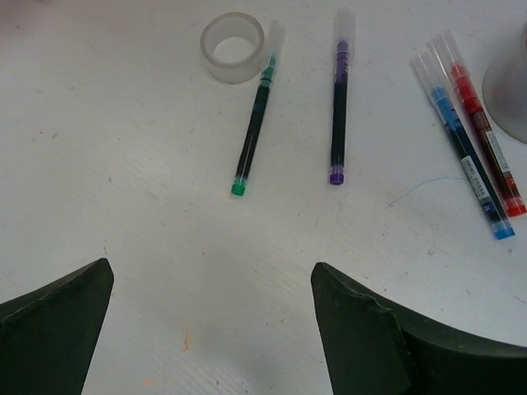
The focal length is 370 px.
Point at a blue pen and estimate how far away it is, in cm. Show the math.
Location: (429, 71)
Endpoints: (420, 54), (509, 236)
Size in the image = sqrt((509 - 420)^2 + (236 - 54)^2) = 203 px
True size ≈ 14.5 cm
Distance = focal length * true size / size in the image = 370 * 14.5 / 203 = 26.4 cm
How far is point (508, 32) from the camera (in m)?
0.265
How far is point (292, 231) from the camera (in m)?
0.256
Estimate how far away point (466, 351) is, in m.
0.063
